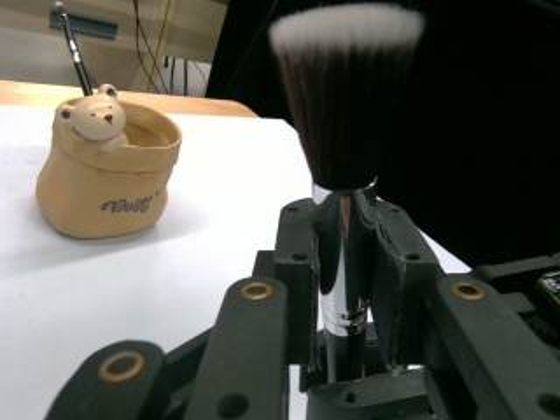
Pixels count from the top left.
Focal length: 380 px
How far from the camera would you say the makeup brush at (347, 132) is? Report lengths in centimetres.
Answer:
7.6 centimetres
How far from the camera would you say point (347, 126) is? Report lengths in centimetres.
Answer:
7.5 centimetres
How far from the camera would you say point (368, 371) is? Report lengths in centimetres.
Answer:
11.0 centimetres
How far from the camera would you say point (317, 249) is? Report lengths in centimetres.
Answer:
8.9 centimetres
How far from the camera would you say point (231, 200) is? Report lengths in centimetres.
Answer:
38.1 centimetres
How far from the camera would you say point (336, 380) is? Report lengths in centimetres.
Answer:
10.4 centimetres
